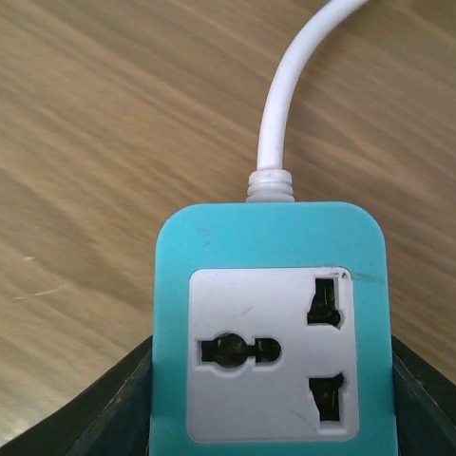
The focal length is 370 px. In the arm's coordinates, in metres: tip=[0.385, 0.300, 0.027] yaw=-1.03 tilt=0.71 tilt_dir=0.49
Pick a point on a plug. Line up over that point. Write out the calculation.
Plug: at (272, 332)
Where the gripper would land: (274, 357)
Gap right in the image ≈ -0.001 m
Gap up in the image ≈ 0.006 m
Image right, in the arm's axes = (cos(yaw), sin(yaw)) = (cos(-1.03), sin(-1.03)) = (0.515, -0.857)
Image up, in the arm's axes = (-sin(yaw), cos(yaw)) = (0.857, 0.515)
Move = gap right * image right + gap up * image up = -0.001 * (0.515, -0.857) + 0.006 * (0.857, 0.515) = (0.005, 0.004) m
Goal = tip + move = (0.385, 0.300) + (0.005, 0.004) = (0.390, 0.304) m
Distance to move = sqrt(0.005^2 + 0.004^2) = 0.006 m
Lined up already (within 0.02 m)? 0.006 < 0.02, so yes
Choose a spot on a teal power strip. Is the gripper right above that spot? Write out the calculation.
Teal power strip: at (272, 235)
Where the gripper would land: (274, 357)
Gap right in the image ≈ -0.001 m
Gap up in the image ≈ 0.027 m
Image right, in the arm's axes = (cos(yaw), sin(yaw)) = (cos(-1.03), sin(-1.03)) = (0.515, -0.857)
Image up, in the arm's axes = (-sin(yaw), cos(yaw)) = (0.857, 0.515)
Move = gap right * image right + gap up * image up = -0.001 * (0.515, -0.857) + 0.027 * (0.857, 0.515) = (0.023, 0.015) m
Goal = tip + move = (0.385, 0.300) + (0.023, 0.015) = (0.408, 0.315) m
Distance to move = sqrt(0.023^2 + 0.015^2) = 0.027 m
Lined up (within 0.02 m)? 0.027 >= 0.02, so no
